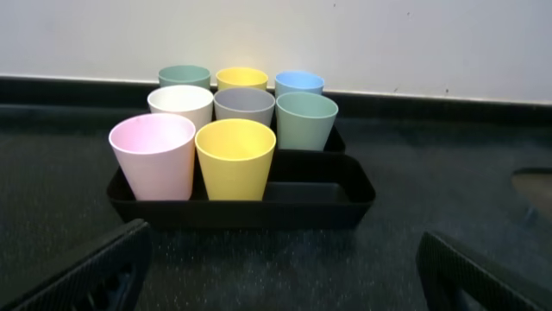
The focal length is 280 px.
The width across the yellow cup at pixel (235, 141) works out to 6.3 cm.
